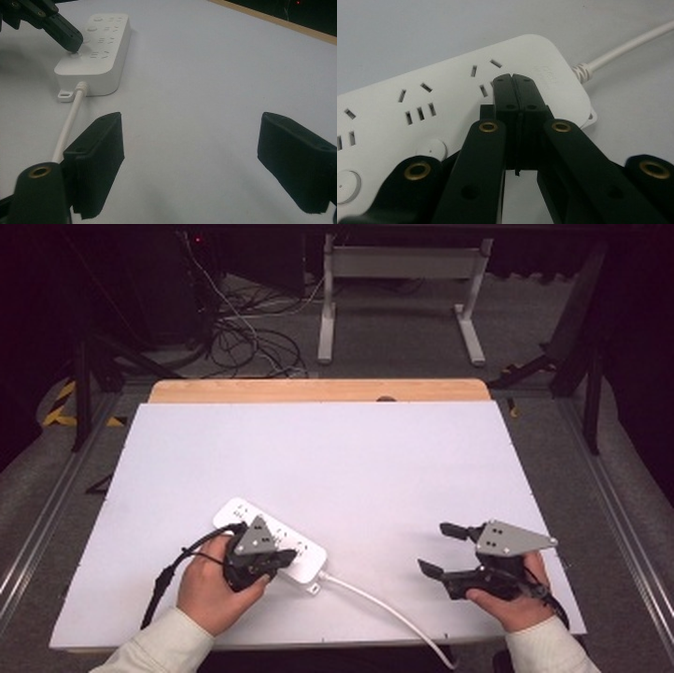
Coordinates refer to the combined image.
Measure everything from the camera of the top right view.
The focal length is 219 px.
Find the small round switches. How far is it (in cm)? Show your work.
Pixel: (344, 187)
Endpoints: (342, 171), (342, 203)
Size in the image = 203 − 171 = 32 px
Real size ≈ 1.4 cm
Distance from the camera = focal length × real size / size in the image = 219 × 1.4 / 32 = 9.6 cm
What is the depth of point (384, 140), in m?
0.109
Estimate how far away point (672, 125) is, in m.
0.142
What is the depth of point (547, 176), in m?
0.076
